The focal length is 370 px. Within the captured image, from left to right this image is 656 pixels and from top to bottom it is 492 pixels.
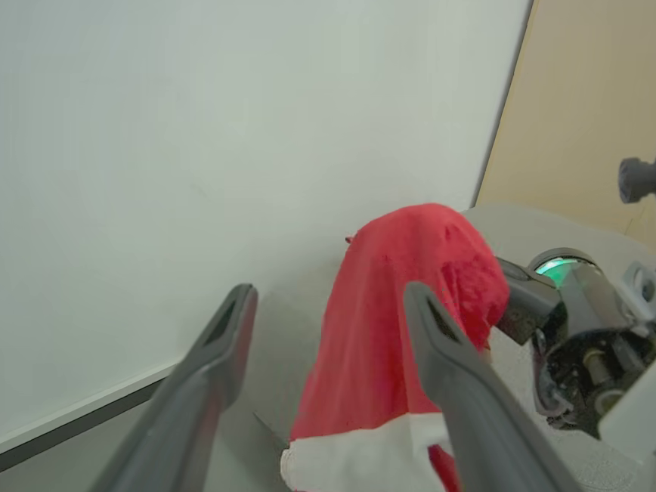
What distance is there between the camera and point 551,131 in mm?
1161

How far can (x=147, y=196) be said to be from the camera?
0.61 meters

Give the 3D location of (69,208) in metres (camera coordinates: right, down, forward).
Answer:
(-0.378, -0.055, 0.532)

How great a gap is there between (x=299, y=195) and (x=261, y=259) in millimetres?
178

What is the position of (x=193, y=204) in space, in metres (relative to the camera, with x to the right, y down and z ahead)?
(-0.246, -0.076, 0.682)

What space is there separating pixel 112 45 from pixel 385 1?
631 millimetres

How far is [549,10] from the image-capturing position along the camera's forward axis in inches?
42.68

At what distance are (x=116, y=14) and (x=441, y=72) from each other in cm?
93.6

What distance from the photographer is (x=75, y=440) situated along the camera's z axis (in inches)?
25.37

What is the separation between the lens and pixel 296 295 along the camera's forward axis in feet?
1.97

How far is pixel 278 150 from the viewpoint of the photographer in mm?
791

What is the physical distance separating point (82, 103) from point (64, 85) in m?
0.03

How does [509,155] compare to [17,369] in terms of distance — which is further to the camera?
[509,155]

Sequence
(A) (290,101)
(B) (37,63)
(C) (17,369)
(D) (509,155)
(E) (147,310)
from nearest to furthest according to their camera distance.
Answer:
(B) (37,63)
(C) (17,369)
(E) (147,310)
(A) (290,101)
(D) (509,155)

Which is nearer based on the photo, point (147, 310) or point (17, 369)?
point (17, 369)

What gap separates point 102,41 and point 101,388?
57.4cm

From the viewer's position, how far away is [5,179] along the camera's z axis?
0.46 meters

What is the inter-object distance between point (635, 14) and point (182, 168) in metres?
1.16

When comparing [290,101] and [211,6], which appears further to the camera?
[290,101]

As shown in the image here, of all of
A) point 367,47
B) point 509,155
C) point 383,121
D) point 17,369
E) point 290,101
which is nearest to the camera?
point 17,369

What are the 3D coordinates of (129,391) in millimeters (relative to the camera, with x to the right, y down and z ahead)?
(-385, 285, 691)

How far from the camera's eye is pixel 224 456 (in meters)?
0.66

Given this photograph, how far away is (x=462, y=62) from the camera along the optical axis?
4.018ft
